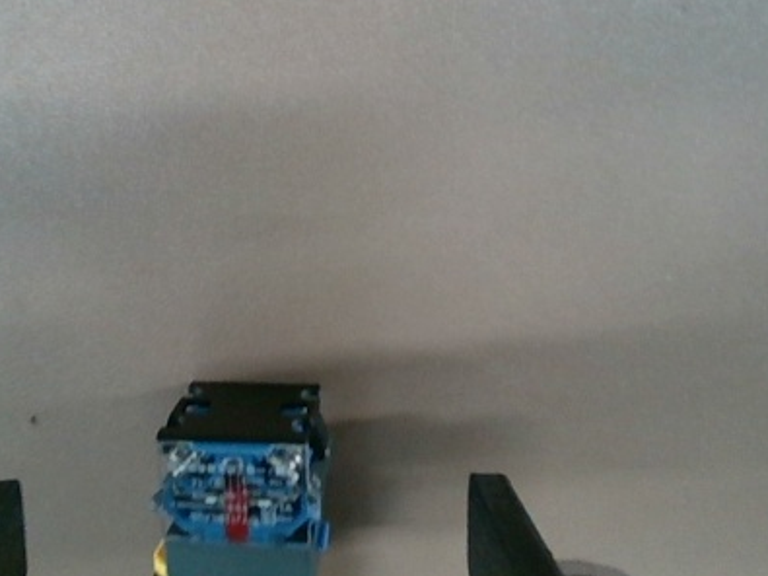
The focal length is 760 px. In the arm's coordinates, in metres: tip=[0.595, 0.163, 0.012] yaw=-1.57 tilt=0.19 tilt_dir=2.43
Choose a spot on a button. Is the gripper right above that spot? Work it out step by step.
Button: at (238, 495)
Going straight down, the gripper lands at: (250, 494)
Error right in the image ≈ -0.002 m
Error up in the image ≈ 0.003 m
Image right, in the arm's axes = (cos(yaw), sin(yaw)) = (cos(-1.57), sin(-1.57)) = (0.001, -1.000)
Image up, in the arm's axes = (-sin(yaw), cos(yaw)) = (1.000, 0.001)
Move = error right * image right + error up * image up = -0.002 * (0.001, -1.000) + 0.003 * (1.000, 0.001) = (0.003, 0.002) m
Goal = tip + move = (0.595, 0.163) + (0.003, 0.002) = (0.598, 0.165) m
Length of the move = sqrt(0.003^2 + 0.002^2) = 0.004 m
Lined up (within 0.02 m)? 0.004 < 0.02, so yes
